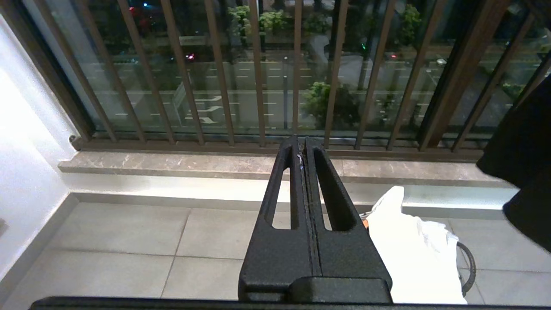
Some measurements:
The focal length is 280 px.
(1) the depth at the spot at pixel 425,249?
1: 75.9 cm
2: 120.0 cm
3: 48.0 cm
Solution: 1
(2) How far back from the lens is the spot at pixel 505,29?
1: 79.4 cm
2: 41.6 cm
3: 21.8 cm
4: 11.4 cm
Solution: 1
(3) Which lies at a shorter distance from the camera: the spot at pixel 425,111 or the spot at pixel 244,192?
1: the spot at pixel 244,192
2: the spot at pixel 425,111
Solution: 2
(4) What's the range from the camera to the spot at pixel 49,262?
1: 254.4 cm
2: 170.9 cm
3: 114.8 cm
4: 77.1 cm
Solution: 3
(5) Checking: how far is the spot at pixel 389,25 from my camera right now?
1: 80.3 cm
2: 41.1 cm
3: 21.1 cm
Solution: 1
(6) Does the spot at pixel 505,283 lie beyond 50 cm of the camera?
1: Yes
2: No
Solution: 1
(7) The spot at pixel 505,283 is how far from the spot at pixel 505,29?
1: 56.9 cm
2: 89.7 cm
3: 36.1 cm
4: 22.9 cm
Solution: 2
